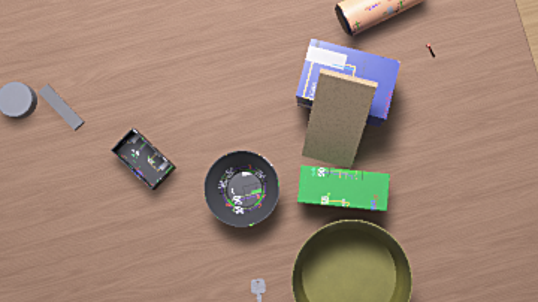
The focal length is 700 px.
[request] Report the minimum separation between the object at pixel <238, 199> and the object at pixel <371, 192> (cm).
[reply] 3
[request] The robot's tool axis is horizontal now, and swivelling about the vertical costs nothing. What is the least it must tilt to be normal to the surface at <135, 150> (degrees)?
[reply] 90
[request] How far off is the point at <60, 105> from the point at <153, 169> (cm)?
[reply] 17
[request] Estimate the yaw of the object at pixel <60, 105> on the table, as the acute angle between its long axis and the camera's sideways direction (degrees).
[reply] 46
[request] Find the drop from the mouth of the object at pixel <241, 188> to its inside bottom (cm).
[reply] 5
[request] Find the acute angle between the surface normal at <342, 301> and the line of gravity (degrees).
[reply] 0
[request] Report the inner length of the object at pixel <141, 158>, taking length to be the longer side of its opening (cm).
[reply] 8
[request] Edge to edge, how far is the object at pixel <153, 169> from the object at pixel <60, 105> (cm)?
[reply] 7
